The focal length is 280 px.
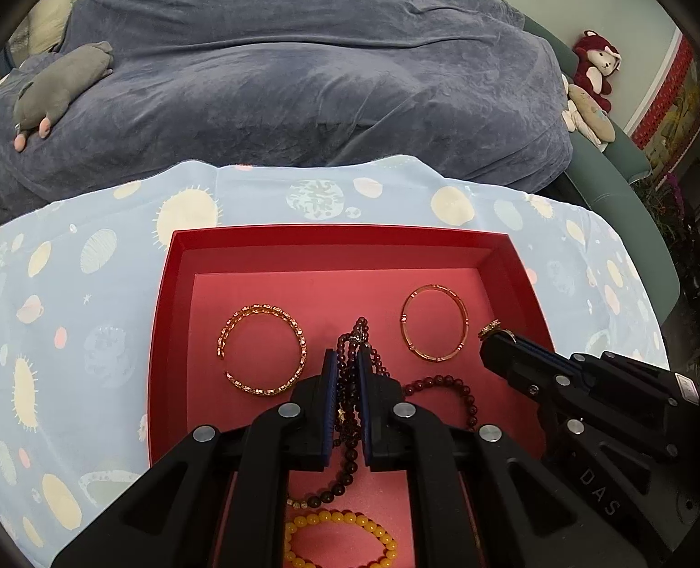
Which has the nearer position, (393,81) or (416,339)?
(416,339)

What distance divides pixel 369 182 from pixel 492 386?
0.21m

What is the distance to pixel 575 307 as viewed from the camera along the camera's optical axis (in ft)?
0.80

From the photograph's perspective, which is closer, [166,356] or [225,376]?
[166,356]

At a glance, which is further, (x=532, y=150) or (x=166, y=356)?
(x=532, y=150)

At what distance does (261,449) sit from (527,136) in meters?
1.03

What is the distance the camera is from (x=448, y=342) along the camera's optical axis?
0.635ft

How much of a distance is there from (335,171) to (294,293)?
145 millimetres

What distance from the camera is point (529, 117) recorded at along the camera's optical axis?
694 millimetres

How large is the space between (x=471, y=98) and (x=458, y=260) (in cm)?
72.4

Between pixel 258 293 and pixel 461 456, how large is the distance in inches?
6.28

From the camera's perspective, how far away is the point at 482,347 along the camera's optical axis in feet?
0.42

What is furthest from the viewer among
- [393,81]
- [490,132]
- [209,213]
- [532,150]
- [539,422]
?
[532,150]

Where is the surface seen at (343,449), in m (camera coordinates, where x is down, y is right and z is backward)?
(0.099, -0.003, -0.145)

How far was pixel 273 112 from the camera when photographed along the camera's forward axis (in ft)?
1.72

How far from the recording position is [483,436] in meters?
0.06

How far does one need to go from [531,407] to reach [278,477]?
0.20 metres

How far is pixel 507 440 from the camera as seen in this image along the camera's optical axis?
5.9cm

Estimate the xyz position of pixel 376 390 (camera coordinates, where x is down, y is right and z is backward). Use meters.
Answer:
(0.036, 0.009, -0.088)

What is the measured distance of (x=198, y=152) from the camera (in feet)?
1.76

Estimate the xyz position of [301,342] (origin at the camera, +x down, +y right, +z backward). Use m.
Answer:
(0.036, -0.030, -0.169)

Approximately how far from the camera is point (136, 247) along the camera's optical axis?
18.3cm

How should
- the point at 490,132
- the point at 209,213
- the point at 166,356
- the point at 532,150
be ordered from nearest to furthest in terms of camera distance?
1. the point at 166,356
2. the point at 209,213
3. the point at 490,132
4. the point at 532,150
